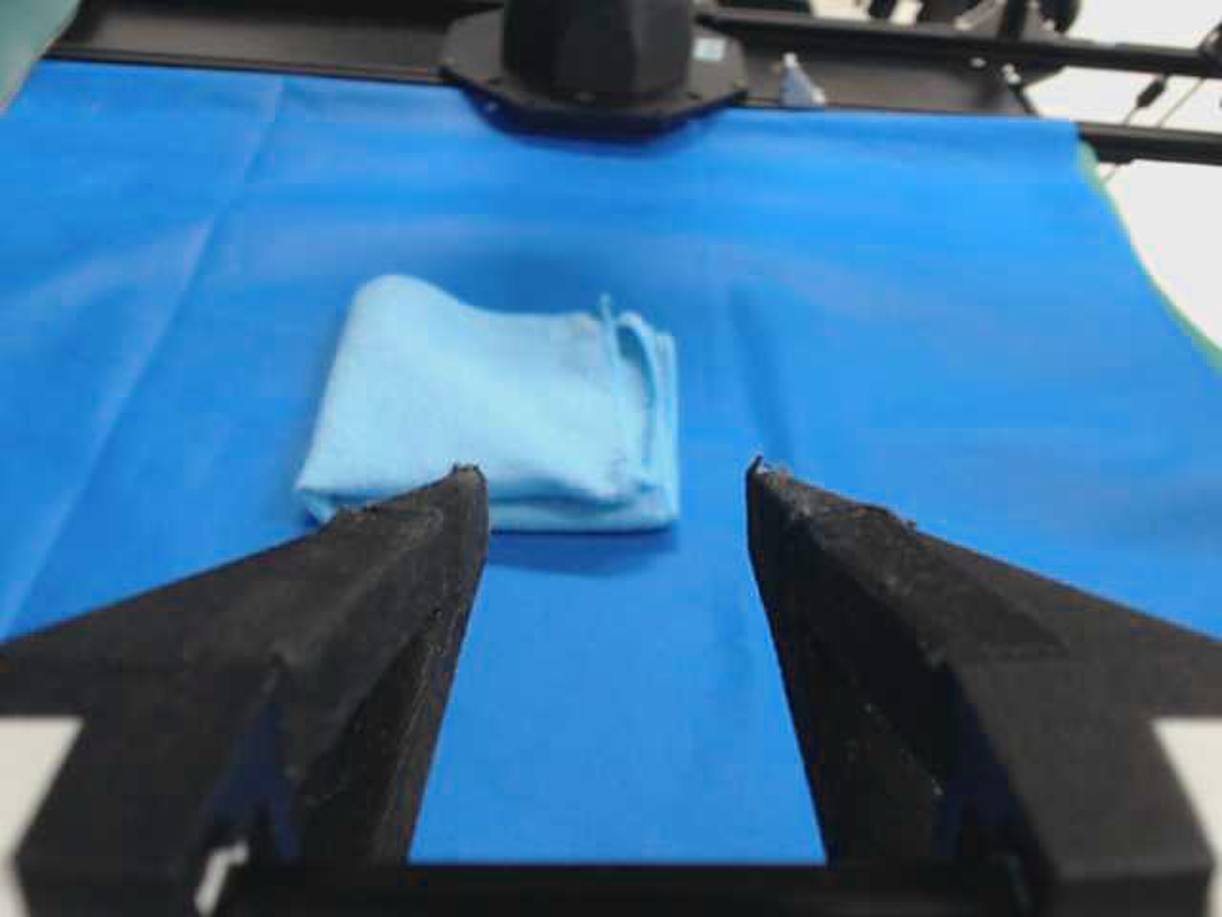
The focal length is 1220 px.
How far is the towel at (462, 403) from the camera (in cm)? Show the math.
Actual size ≈ 15.2 cm
Edges: (324, 396), (677, 414)
Size in the image = sqrt((677 - 324)^2 + (414 - 396)^2) = 353 px
Distance from the camera = focal length * actual size / size in the image = 1220 * 15.2 / 353 = 52.5 cm
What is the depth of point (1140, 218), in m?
0.749
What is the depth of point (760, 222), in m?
0.691
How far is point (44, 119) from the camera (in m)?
0.731
